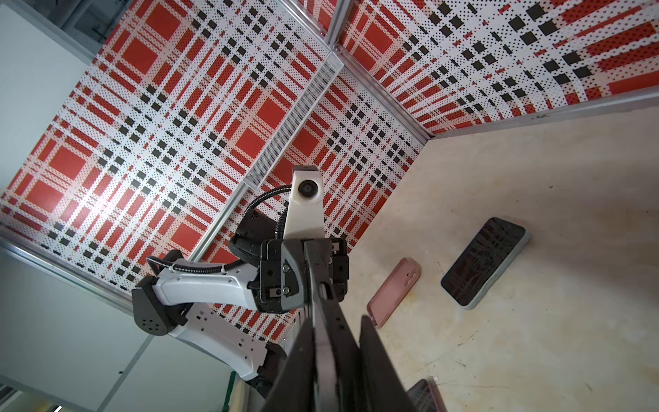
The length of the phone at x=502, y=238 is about 145 millimetres.
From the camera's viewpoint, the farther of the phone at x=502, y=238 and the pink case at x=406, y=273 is the pink case.
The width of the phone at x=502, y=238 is 67 millimetres.
